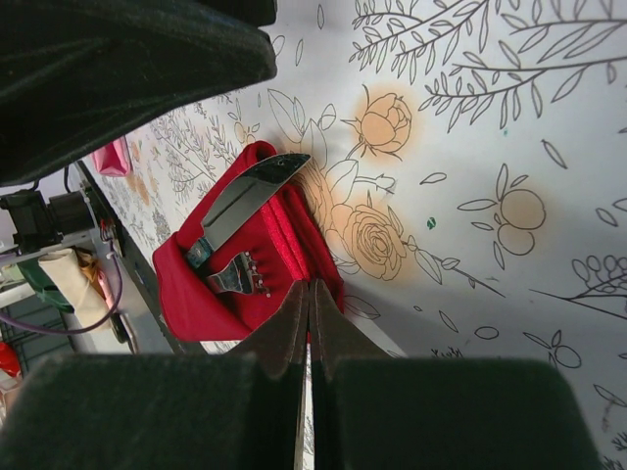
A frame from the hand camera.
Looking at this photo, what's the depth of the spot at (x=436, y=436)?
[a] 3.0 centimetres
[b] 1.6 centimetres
a

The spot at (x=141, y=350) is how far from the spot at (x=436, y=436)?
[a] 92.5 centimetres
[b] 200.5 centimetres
a

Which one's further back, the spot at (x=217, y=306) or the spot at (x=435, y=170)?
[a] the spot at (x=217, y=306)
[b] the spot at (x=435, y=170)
a

